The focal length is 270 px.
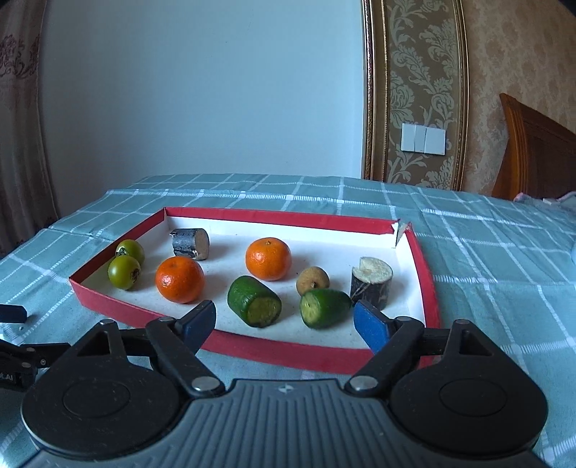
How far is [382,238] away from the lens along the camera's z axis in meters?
0.30

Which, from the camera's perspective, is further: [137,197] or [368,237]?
[137,197]

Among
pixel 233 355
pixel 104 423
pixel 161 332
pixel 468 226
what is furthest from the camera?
pixel 468 226

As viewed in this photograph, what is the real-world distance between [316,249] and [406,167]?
0.66 m

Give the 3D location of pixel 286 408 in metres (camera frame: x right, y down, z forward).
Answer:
(0.000, 0.035, 0.049)

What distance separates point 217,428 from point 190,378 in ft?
0.06

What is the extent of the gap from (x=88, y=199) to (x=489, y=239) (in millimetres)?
1259

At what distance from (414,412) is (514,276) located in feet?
1.06

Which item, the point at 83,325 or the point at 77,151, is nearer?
the point at 83,325

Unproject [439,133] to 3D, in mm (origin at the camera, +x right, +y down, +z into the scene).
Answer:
(513, -353, 740)

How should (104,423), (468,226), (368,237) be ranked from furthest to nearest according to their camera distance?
(468,226), (368,237), (104,423)

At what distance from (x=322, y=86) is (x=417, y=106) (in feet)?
1.02

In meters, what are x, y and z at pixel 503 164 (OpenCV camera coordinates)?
(0.882, -0.306, 0.789)

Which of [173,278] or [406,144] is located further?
[406,144]

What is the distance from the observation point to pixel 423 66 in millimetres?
645

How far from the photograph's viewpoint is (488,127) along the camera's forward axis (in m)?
0.77

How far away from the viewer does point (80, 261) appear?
0.950ft

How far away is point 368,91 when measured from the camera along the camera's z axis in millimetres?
677

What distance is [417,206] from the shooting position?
17.73 inches

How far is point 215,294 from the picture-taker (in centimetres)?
23.8

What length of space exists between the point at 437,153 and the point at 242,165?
65.9cm

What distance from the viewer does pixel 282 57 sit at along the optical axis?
0.70m

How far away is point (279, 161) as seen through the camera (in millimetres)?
860
